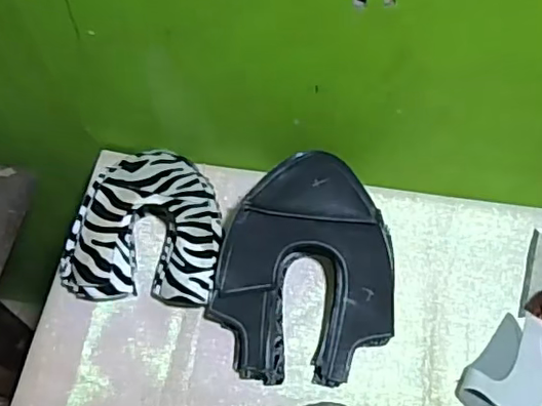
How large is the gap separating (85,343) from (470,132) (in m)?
0.470

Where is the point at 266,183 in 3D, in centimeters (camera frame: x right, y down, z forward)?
(-0.5, -2.2, 65.7)

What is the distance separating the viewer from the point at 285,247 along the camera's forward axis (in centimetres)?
64.8

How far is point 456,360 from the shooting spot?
647mm

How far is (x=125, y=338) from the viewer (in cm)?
66.1

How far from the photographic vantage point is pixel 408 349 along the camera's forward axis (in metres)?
0.653

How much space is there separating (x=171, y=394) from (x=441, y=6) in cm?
46.6

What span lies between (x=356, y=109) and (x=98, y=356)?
0.381 metres

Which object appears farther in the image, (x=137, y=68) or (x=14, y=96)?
(x=14, y=96)

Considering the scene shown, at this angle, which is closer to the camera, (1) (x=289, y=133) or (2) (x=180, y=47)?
(2) (x=180, y=47)

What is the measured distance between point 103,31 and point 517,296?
534 millimetres

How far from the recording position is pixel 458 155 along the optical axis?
66.3cm

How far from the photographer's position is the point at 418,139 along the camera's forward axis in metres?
0.657

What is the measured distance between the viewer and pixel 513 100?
22.38 inches

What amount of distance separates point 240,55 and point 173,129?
170mm

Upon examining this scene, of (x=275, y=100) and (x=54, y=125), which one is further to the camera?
(x=54, y=125)

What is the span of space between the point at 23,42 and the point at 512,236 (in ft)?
1.958

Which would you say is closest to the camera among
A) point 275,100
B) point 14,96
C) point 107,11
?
point 107,11

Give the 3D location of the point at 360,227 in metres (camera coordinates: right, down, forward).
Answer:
(0.097, 0.026, 0.643)

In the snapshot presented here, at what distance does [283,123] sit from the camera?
0.675 m

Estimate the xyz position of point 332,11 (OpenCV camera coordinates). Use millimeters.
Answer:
(54, -169, 527)

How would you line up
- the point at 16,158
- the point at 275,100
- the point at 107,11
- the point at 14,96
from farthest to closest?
the point at 16,158
the point at 14,96
the point at 275,100
the point at 107,11

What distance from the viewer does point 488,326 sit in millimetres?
665
